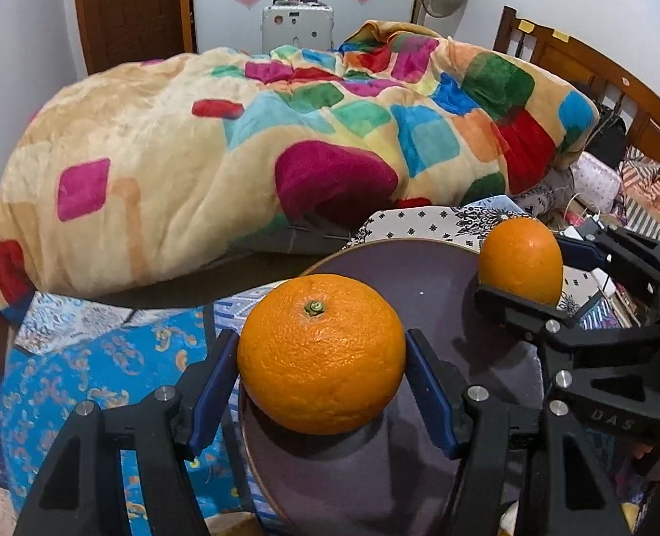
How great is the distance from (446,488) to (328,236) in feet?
1.107

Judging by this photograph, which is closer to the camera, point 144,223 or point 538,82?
point 144,223

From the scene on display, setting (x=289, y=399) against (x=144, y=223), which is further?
(x=144, y=223)

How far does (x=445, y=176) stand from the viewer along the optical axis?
39.5 centimetres

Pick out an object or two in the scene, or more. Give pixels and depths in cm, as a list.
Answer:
- dark plate (418, 275): 18.5 cm

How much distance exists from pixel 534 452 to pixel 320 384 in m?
0.067

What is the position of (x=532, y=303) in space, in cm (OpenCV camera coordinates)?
(9.1, 1.7, 11.0)

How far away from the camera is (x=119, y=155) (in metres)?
0.295

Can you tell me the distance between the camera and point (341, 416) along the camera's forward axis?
8.8 centimetres

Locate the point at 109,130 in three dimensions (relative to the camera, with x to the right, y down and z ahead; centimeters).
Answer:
(-33.3, -20.5, 31.9)

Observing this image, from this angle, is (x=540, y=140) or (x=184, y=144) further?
(x=540, y=140)

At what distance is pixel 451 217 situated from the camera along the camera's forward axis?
0.257 meters

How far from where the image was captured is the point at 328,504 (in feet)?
0.335

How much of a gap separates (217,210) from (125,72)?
0.583 m

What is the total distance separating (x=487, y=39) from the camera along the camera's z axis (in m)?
1.073

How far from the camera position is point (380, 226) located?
0.298m

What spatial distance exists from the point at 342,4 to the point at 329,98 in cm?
155.2

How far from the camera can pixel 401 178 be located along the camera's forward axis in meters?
0.366
